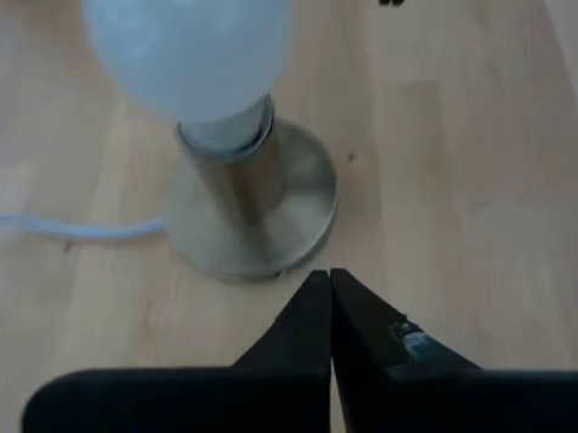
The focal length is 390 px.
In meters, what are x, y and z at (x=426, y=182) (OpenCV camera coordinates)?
(0.083, -0.021, 0.235)

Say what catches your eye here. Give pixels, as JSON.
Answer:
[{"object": "thin white cord", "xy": [46, 226]}]

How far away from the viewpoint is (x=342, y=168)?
0.795 feet

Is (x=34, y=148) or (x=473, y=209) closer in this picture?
(x=473, y=209)

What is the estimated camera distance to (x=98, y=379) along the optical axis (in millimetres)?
35

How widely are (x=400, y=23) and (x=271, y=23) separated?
0.694 feet

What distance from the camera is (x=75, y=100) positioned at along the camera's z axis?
0.282 m

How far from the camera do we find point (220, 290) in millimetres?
215

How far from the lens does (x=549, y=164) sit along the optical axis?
0.234 meters

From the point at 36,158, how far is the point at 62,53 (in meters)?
0.096

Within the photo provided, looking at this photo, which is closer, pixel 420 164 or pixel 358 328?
pixel 358 328

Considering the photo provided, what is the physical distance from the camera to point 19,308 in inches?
8.62

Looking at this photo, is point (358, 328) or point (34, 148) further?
point (34, 148)

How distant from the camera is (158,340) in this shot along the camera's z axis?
0.206 m

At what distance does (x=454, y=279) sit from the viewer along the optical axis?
208mm

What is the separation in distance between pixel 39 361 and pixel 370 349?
21.0 cm

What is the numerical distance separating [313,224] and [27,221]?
17.7 centimetres

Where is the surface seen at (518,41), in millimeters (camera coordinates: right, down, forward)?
(164, -126, 276)
